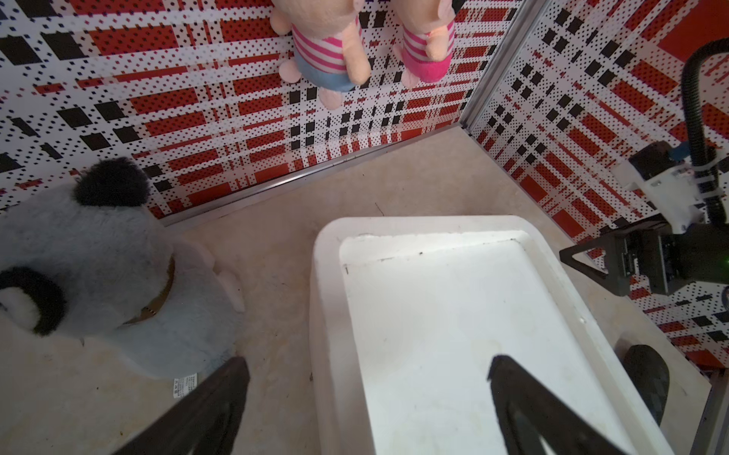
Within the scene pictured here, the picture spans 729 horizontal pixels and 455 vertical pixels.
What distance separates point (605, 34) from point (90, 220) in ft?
2.567

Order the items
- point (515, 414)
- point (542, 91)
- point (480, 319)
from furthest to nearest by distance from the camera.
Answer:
point (542, 91)
point (480, 319)
point (515, 414)

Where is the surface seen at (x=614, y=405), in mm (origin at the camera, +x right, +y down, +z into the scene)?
(164, 113, 170)

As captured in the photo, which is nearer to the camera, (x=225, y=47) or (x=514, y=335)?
(x=514, y=335)

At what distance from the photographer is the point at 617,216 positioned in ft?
1.840

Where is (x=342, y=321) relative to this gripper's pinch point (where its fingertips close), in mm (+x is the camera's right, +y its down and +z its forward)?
(-13, -7, 28)

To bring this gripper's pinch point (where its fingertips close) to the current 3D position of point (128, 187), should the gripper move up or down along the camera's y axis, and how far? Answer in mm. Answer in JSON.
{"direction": "up", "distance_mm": 80}

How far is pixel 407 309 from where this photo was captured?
0.549 ft

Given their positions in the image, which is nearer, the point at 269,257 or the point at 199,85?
the point at 199,85

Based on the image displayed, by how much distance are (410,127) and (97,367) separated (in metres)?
0.687

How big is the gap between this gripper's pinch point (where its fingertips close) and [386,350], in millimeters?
59

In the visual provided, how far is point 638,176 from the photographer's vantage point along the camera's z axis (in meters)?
0.292

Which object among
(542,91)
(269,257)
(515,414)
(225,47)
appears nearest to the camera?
(515,414)

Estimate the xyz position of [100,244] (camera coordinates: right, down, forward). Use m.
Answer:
(-0.200, 0.014, 0.190)

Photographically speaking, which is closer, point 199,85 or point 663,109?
point 199,85

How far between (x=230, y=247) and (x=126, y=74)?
9.31 inches

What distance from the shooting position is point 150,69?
11.31 inches

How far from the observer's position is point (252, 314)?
14.73 inches

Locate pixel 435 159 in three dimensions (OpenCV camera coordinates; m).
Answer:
(0.165, -0.151, 0.627)

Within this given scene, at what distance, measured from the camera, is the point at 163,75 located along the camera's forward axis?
298 mm

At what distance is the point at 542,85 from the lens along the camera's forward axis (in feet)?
1.924

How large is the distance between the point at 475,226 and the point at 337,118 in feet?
1.355

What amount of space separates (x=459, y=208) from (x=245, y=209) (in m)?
0.433

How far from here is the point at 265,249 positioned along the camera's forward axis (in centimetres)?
42.8

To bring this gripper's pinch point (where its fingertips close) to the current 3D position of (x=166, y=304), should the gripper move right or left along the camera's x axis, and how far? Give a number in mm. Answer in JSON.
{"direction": "left", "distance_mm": 202}

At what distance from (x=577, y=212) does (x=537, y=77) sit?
31.4 cm

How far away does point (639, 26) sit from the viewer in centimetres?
43.9
